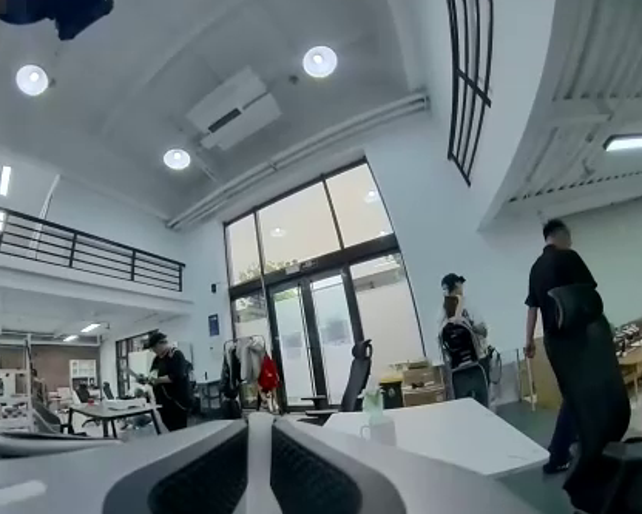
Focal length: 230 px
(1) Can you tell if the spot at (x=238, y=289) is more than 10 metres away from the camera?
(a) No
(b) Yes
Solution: (a) No
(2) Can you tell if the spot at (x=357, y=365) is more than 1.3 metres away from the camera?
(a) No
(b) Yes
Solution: (b) Yes
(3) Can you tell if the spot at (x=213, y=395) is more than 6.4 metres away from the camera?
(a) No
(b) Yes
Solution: (a) No
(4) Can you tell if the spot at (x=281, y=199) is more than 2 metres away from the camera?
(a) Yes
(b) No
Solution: (a) Yes
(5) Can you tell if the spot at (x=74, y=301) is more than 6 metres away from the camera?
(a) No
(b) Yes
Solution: (a) No
